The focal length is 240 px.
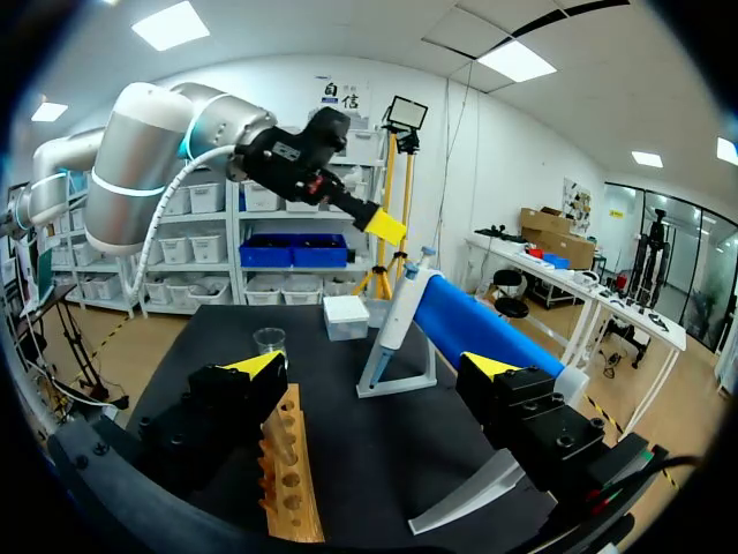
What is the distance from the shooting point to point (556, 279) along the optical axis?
4.446 ft

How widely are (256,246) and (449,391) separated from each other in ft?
6.139

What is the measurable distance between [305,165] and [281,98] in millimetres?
2363

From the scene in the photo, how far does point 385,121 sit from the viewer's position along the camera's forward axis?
146.8 cm

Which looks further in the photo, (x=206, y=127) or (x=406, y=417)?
(x=406, y=417)

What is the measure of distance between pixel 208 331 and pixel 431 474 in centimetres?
63.0

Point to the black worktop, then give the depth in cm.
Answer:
(209, 347), 48.3 cm

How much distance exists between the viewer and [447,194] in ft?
8.396

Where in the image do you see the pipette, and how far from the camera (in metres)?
(404, 302), 0.308 metres

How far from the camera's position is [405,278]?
0.995 ft

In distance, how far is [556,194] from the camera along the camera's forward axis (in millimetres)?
2965

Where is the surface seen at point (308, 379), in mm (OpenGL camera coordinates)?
(-136, -226, -455)

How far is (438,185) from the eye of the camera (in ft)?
8.143

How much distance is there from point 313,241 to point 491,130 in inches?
99.37

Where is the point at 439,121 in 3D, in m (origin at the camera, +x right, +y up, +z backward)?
(0.723, 1.625, -2.255)

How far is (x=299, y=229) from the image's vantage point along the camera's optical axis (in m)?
2.285

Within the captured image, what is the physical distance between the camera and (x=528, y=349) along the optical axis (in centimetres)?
15.5

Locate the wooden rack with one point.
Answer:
(286, 473)

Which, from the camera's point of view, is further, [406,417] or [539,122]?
[539,122]

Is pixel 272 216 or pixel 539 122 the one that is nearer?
pixel 272 216
